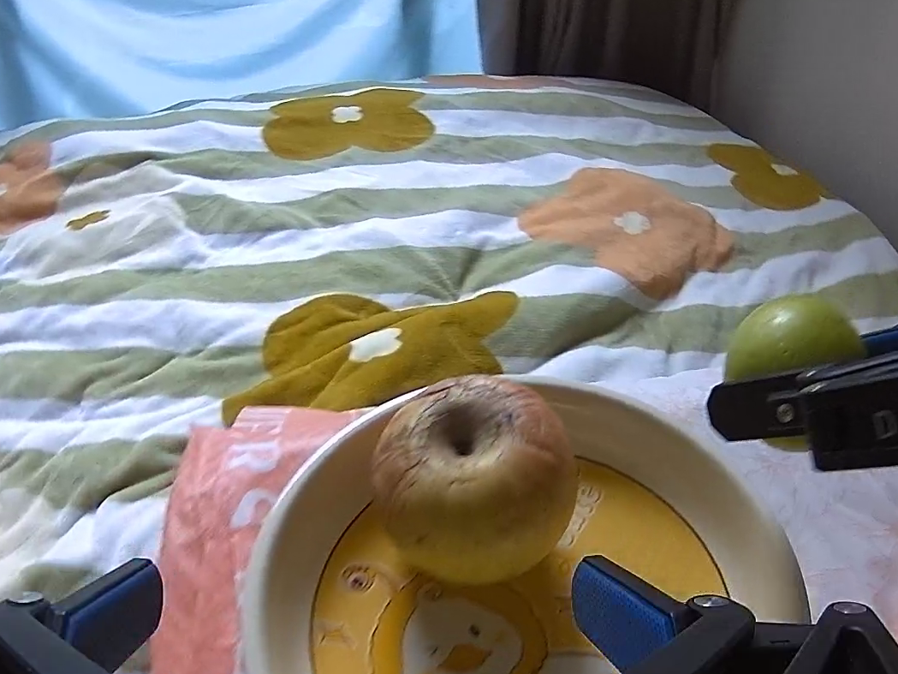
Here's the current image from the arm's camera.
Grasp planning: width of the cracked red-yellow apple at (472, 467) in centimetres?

Roughly 7 centimetres.

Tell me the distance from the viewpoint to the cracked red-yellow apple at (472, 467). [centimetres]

The cracked red-yellow apple at (472, 467) sits about 19 centimetres away.

